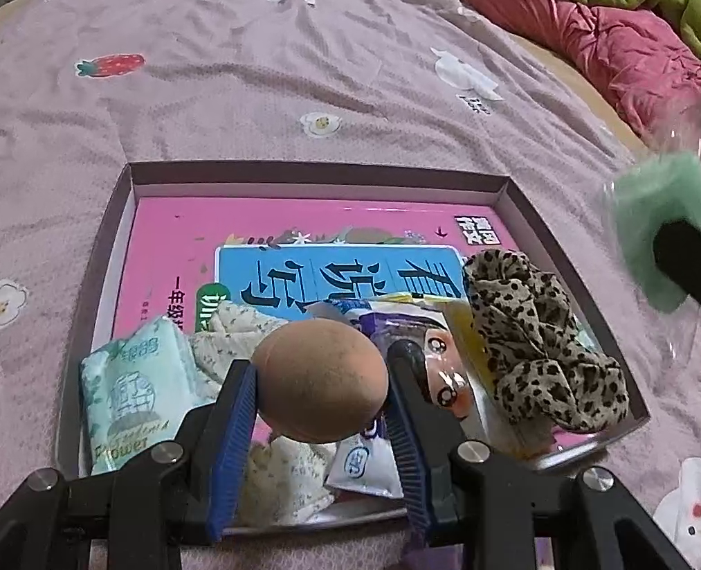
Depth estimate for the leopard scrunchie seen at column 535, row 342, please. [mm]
195 mm
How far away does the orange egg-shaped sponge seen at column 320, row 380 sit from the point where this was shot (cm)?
10.6 cm
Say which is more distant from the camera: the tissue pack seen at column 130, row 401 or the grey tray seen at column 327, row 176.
the grey tray
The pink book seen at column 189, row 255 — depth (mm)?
249 mm
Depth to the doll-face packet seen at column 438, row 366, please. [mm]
173 mm
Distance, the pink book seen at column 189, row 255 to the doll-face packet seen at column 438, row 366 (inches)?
6.5 in
